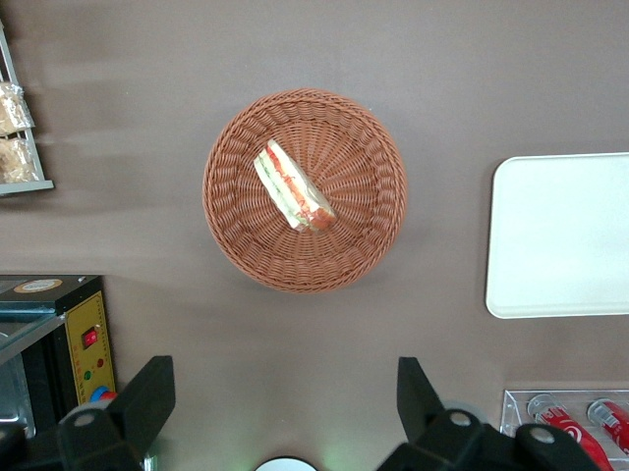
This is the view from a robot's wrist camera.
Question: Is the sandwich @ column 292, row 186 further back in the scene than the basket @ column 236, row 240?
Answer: No

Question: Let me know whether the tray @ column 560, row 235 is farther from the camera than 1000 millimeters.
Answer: No

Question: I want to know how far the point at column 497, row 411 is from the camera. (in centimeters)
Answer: 68.4 centimeters

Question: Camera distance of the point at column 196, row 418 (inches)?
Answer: 27.5 inches

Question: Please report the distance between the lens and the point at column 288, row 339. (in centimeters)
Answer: 65.9 centimeters

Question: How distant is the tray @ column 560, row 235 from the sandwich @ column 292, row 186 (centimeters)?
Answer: 44.0 centimeters

